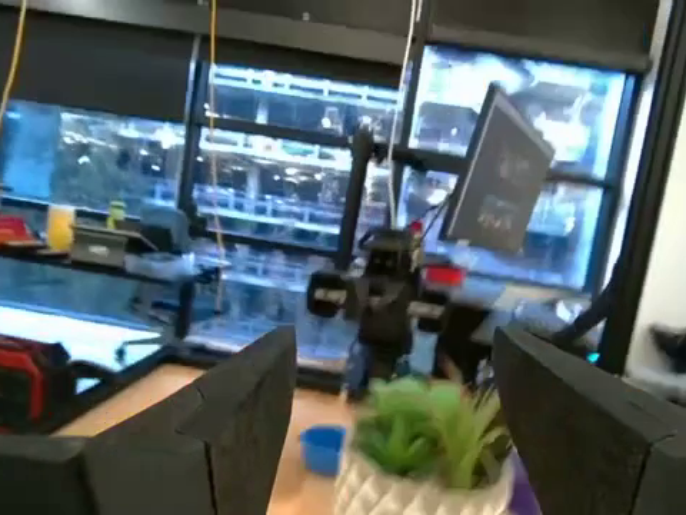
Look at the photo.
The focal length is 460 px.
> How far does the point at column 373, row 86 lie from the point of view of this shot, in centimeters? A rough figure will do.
Maybe 335cm.
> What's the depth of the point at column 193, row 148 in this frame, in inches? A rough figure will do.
Looks like 140in.
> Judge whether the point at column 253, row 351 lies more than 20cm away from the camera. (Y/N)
N
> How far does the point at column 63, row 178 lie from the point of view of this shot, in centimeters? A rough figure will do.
The point at column 63, row 178 sits about 364cm away.
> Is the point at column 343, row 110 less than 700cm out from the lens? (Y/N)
Y
